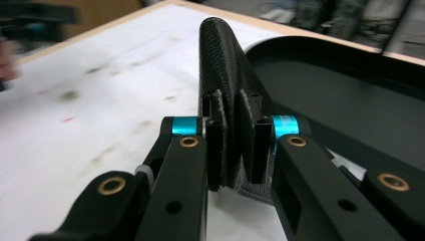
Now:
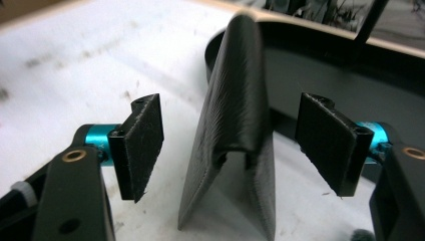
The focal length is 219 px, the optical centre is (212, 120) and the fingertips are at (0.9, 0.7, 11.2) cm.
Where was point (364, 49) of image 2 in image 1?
[383, 62]
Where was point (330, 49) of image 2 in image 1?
[350, 62]
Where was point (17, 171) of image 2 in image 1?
[85, 156]
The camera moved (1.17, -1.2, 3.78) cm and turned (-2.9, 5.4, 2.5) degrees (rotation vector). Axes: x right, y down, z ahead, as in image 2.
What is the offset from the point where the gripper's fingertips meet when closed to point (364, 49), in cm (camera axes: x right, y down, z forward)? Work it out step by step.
Match in image 1: (383, 62)
Lens distortion: small, but the parallax is too slight for a reliable depth
Depth ≈ 25.2 cm
Right of the camera ≈ 17.7 cm
Down from the camera ≈ -8.2 cm
Offset = (right, down, depth) - fingertips = (17.7, -8.2, 25.2) - (0.9, 0.7, 11.2) = (16.8, -8.9, 14.0) cm
Would the fingertips close on that exact spot? no
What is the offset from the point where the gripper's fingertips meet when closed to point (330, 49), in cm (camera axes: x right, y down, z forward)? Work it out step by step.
Match in image 1: (350, 62)
Lens distortion: small
Corrected for the turn = (350, 62) rotated by (2.9, -5.4, -2.5) degrees = (322, 48)
Parallax in x = 322 - 330 = -8 px, too small to triangulate
Depth ≈ 27.5 cm
Right of the camera ≈ 15.0 cm
Down from the camera ≈ -8.9 cm
Offset = (right, down, depth) - fingertips = (15.0, -8.9, 27.5) - (0.9, 0.7, 11.2) = (14.1, -9.6, 16.3) cm
Would the fingertips close on that exact spot? no
